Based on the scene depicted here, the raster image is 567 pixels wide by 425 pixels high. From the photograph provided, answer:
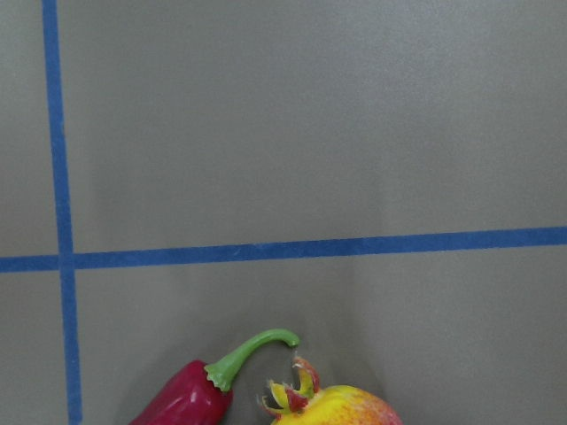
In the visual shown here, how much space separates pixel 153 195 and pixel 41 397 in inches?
5.86

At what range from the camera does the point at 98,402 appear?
0.254 meters

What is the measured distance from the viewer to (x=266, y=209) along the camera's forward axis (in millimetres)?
241

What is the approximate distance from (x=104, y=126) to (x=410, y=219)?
0.193m

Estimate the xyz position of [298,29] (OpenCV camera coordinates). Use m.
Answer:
(0.008, -0.106, 0.239)

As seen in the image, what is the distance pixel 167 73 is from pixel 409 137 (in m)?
0.149

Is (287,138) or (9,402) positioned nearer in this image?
(287,138)

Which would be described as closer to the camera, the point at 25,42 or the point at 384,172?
the point at 384,172

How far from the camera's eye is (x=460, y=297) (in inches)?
8.95

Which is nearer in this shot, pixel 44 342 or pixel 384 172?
pixel 384 172

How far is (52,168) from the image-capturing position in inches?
10.14

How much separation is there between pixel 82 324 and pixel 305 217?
0.154 metres

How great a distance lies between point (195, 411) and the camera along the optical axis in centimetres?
21.0

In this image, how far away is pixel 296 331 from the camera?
238 millimetres

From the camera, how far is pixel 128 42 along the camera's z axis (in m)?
0.252

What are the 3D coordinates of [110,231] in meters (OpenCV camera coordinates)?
(-0.107, 0.013, 0.253)

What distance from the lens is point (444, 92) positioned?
0.749 feet

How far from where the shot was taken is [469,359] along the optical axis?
8.92 inches

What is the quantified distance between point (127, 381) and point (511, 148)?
10.36 inches

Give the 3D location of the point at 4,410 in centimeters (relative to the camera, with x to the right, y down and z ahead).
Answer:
(-18.0, 12.9, 26.2)

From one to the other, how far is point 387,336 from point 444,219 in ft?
0.242
